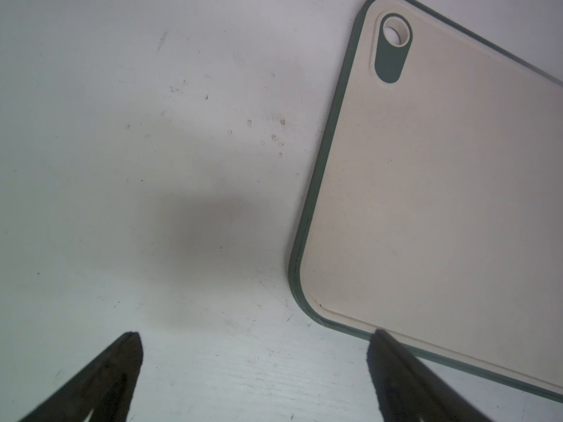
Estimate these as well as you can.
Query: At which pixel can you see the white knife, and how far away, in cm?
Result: Can't see any white knife
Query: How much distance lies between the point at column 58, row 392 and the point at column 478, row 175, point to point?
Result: 30.3 cm
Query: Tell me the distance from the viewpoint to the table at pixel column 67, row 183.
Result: 14.3 cm
